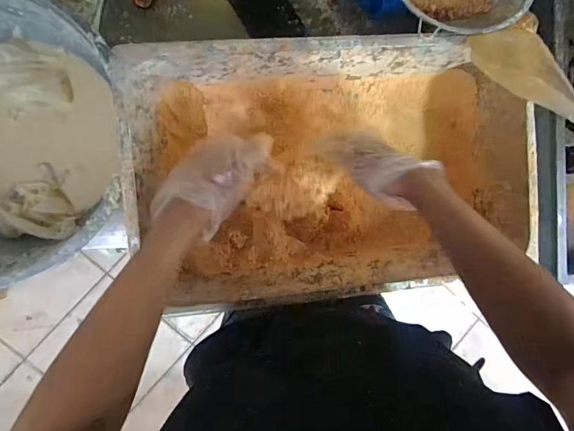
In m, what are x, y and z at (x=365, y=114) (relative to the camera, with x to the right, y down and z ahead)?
(0.130, -0.167, 0.608)

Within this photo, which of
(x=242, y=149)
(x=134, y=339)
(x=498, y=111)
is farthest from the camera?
(x=498, y=111)

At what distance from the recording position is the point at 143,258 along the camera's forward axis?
16.77 inches

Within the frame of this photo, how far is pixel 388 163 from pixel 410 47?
0.163m

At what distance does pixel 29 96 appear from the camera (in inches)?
21.99

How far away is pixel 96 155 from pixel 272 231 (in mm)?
295

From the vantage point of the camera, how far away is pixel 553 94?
405 mm

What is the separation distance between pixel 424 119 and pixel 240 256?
365 mm

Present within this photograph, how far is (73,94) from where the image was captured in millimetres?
576

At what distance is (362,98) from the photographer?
0.601 meters

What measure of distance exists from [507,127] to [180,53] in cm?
45.1

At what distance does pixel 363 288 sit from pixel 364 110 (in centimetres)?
28.7

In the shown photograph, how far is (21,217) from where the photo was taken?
583 millimetres

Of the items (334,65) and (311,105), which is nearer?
(334,65)

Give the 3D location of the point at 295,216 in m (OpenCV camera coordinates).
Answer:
(0.014, 0.000, 0.565)

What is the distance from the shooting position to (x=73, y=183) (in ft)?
1.999

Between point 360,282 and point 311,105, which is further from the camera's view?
point 311,105

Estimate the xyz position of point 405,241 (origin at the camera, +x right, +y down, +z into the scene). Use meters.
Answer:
(0.199, 0.042, 0.630)

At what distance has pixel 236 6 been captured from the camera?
0.590 metres

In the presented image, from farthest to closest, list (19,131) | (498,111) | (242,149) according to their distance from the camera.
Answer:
1. (19,131)
2. (498,111)
3. (242,149)

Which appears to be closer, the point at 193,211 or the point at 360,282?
the point at 193,211

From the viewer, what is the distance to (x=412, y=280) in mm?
503

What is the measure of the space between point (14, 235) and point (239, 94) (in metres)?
0.372
